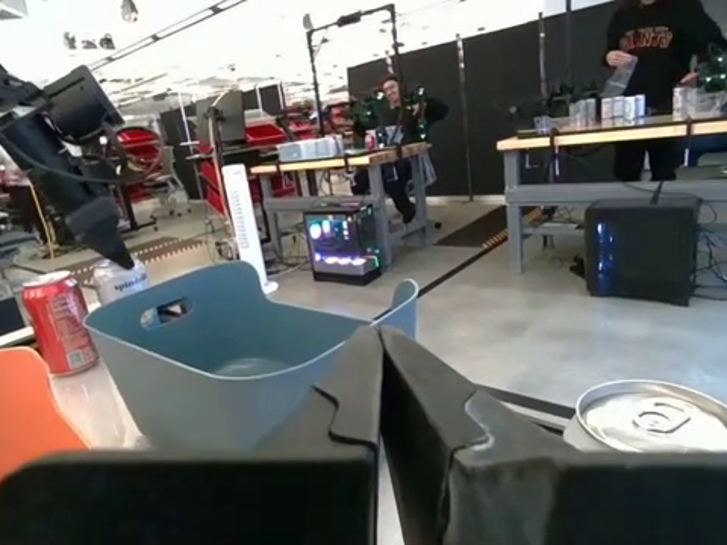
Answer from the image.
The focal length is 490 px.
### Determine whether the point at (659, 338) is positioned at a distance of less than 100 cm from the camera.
No.

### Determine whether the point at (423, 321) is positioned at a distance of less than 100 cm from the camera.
No.

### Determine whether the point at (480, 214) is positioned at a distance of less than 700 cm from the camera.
Yes.

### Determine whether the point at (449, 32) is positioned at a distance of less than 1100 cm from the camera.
Yes.

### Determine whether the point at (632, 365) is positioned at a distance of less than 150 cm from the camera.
No.

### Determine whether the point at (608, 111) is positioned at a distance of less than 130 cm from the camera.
No.

